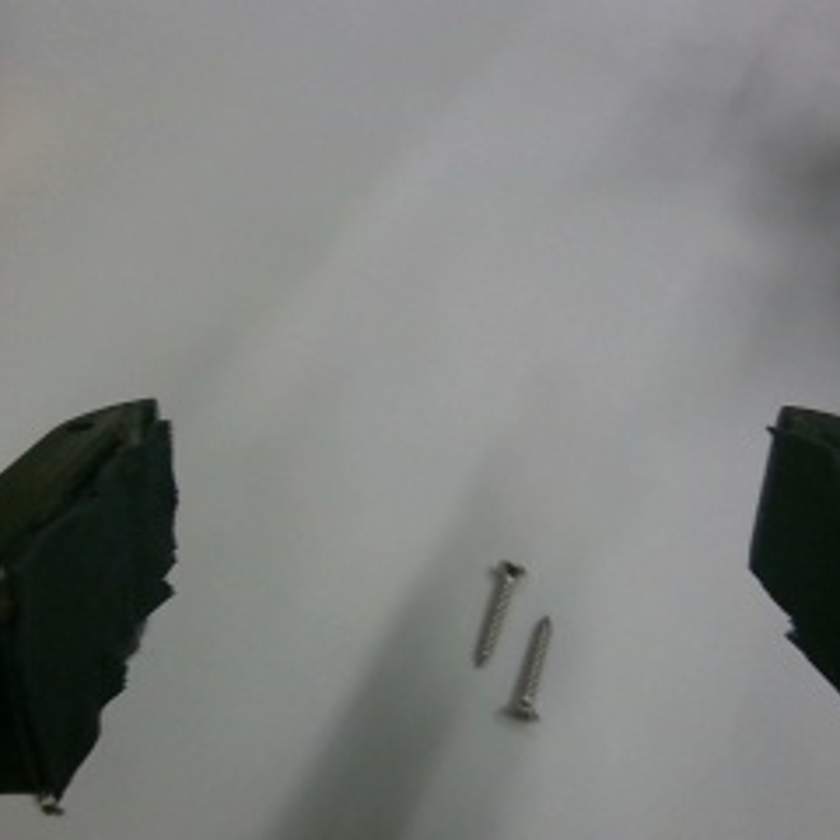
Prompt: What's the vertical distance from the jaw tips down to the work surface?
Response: 7.2 cm

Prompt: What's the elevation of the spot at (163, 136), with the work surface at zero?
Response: 0.0 cm

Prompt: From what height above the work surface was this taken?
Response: 17.2 cm

